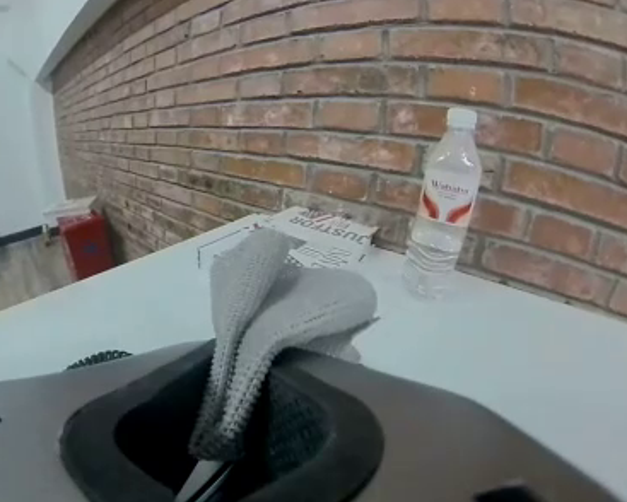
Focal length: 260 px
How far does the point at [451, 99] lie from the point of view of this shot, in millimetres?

340 mm

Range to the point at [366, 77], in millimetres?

375 mm

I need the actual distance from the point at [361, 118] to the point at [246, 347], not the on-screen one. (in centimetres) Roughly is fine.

42 cm

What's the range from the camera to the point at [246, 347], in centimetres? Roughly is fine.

9 cm

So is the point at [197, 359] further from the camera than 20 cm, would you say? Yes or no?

no

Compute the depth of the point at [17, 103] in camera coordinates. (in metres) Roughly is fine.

0.96 m

